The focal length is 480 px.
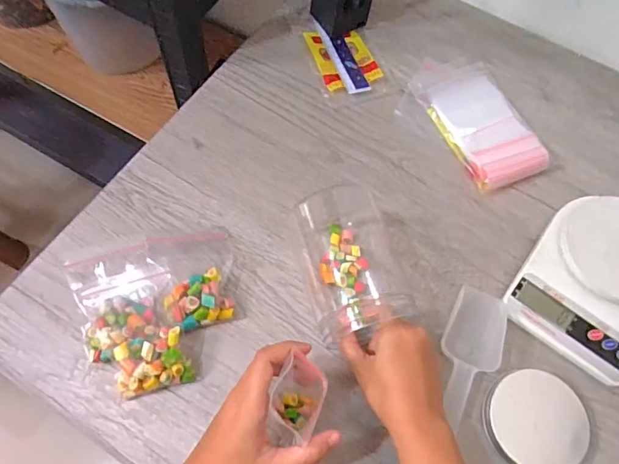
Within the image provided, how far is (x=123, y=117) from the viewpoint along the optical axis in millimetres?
944

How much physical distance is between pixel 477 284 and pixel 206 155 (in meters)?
0.322

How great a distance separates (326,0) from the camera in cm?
60.1

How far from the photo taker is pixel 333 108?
583mm

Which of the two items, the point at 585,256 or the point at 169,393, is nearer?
the point at 169,393

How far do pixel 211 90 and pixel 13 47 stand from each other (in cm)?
65.8

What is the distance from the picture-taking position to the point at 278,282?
0.486 m

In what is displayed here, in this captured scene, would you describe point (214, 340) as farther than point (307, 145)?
No

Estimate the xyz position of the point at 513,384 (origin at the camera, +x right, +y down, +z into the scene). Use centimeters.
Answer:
(18.4, 13.8, 43.8)

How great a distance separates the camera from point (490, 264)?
0.503 m

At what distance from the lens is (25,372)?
43.6 centimetres

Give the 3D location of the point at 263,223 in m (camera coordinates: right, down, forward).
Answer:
(-0.049, -0.009, 0.516)

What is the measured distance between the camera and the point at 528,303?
1.548 feet

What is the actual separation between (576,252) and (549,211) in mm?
57

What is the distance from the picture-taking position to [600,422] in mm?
441

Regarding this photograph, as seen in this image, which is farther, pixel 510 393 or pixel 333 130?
pixel 333 130

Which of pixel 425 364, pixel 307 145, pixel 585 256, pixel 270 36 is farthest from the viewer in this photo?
pixel 270 36

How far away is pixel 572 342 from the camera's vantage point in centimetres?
45.9

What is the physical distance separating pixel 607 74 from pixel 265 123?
1.507ft

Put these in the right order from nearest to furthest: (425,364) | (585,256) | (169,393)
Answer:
1. (425,364)
2. (169,393)
3. (585,256)

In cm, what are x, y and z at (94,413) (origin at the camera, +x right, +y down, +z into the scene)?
(-18.9, 15.9, 42.5)

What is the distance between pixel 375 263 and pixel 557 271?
0.180 meters

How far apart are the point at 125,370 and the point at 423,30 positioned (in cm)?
55.0
